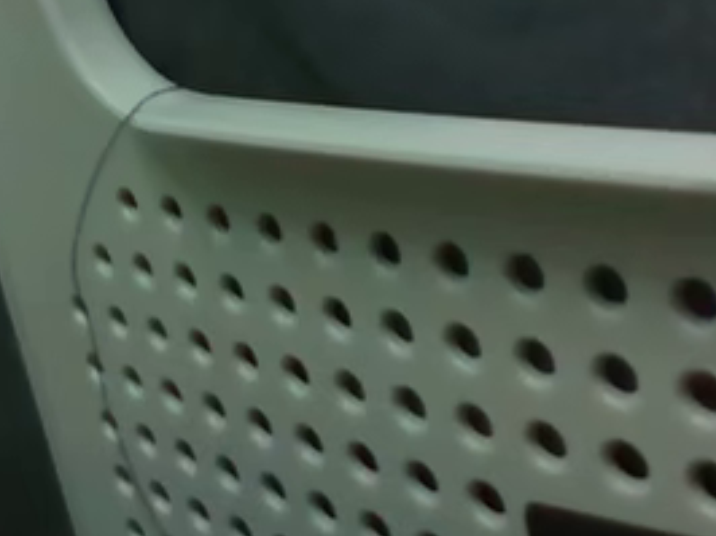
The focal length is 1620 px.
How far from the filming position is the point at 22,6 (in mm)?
220

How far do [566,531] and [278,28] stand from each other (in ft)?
0.234

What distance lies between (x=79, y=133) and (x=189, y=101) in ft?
0.097

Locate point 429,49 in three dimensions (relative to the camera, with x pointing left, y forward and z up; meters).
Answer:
(-0.009, 0.197, 0.026)

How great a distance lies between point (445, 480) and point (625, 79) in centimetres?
5.3

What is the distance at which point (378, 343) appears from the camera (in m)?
0.200

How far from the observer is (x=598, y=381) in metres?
0.177

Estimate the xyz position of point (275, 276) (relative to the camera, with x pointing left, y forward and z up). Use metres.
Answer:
(0.010, 0.208, -0.001)

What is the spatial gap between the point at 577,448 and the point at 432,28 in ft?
0.175

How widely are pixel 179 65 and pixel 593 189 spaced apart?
0.069 m

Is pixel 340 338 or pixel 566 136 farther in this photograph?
pixel 340 338

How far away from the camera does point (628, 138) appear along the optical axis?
0.161 metres

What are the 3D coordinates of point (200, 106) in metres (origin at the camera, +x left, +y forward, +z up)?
(0.019, 0.199, 0.020)

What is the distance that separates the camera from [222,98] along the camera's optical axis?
20.1 centimetres

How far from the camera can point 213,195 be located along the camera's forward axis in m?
0.209

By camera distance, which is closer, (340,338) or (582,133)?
(582,133)

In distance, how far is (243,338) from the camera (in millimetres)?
220

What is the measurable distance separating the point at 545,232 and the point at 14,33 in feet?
0.302

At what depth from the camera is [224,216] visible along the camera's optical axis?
21.5 cm

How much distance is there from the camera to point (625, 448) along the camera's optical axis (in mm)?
181
